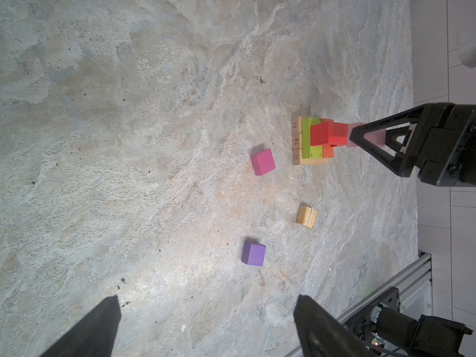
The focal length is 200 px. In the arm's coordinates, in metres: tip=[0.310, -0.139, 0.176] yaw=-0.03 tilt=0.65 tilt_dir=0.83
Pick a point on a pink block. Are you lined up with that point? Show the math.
Pink block: pixel (264, 163)
Where the gripper would land if it went straight down: (141, 236)
Offset right in the image ≈ 0.171 m
Offset up in the image ≈ 0.088 m
Image right, in the arm's axes = (cos(yaw), sin(yaw)) = (cos(-0.03), sin(-0.03)) = (1.000, -0.030)
Image up, in the arm's axes = (-sin(yaw), cos(yaw)) = (0.030, 1.000)
Move = offset right · image right + offset up · image up = 0.171 · (1.000, -0.030) + 0.088 · (0.030, 1.000) = (0.174, 0.083) m
Goal = tip + move = (0.310, -0.139) + (0.174, 0.083) = (0.484, -0.056) m
Distance to move = √(0.174² + 0.083²) = 0.193 m
Lined up (within 0.02 m)? 0.193 ≥ 0.02, so no
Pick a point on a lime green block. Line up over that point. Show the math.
Lime green block: pixel (310, 151)
Where the gripper would land if it went straight down: (141, 236)
Offset right in the image ≈ 0.256 m
Offset up in the image ≈ 0.109 m
Image right, in the arm's axes = (cos(yaw), sin(yaw)) = (cos(-0.03), sin(-0.03)) = (1.000, -0.030)
Image up, in the arm's axes = (-sin(yaw), cos(yaw)) = (0.030, 1.000)
Move = offset right · image right + offset up · image up = 0.256 · (1.000, -0.030) + 0.109 · (0.030, 1.000) = (0.259, 0.101) m
Goal = tip + move = (0.310, -0.139) + (0.259, 0.101) = (0.569, -0.038) m
Distance to move = √(0.259² + 0.101²) = 0.278 m
Lined up before the move (within 0.02 m)? 0.278 ≥ 0.02, so no
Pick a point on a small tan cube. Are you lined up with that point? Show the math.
Small tan cube: pixel (306, 215)
Where the gripper would land if it went straight down: (141, 236)
Offset right in the image ≈ 0.271 m
Offset up in the image ≈ 0.010 m
Image right, in the arm's axes = (cos(yaw), sin(yaw)) = (cos(-0.03), sin(-0.03)) = (1.000, -0.030)
Image up, in the arm's axes = (-sin(yaw), cos(yaw)) = (0.030, 1.000)
Move = offset right · image right + offset up · image up = 0.271 · (1.000, -0.030) + 0.010 · (0.030, 1.000) = (0.271, 0.002) m
Goal = tip + move = (0.310, -0.139) + (0.271, 0.002) = (0.581, -0.137) m
Distance to move = √(0.271² + 0.002²) = 0.271 m
Lined up (within 0.02 m)? 0.271 ≥ 0.02, so no
